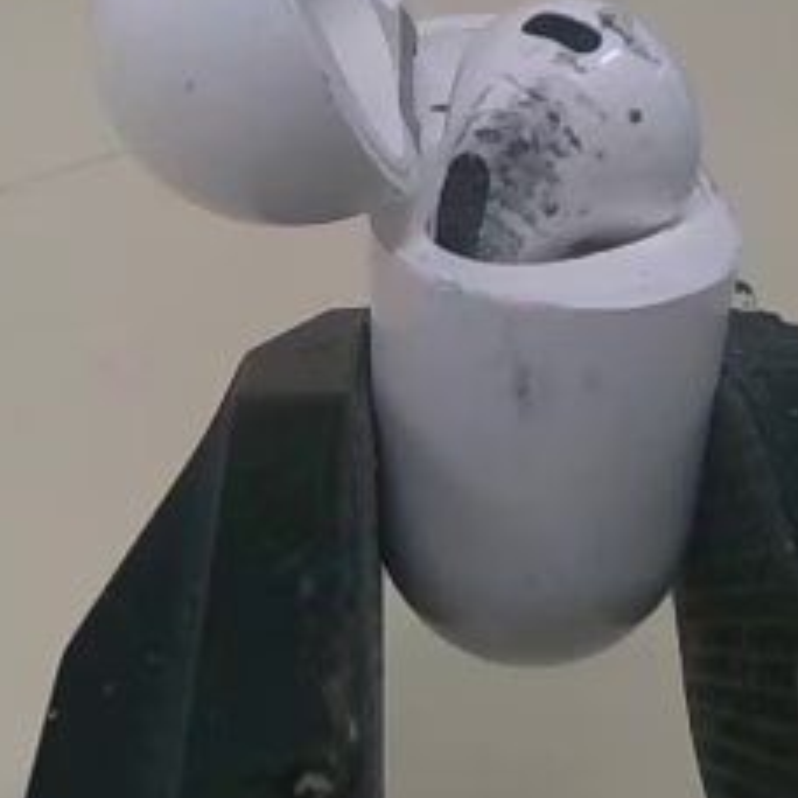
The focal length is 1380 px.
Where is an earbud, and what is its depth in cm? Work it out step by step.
Position in the image: (572, 124)
Edge pixels: (555, 258), (596, 2)
Size in the image = √((596 - 555)² + (258 - 2)²) = 259 px
Actual size ≈ 1.4 cm
Depth = focal length × actual size / size in the image = 1380 × 1.4 / 259 = 7.5 cm
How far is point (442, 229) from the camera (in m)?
0.072
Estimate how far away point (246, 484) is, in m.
0.069
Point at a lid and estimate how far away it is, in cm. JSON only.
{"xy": [253, 26], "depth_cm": 6.7}
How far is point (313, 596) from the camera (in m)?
0.063
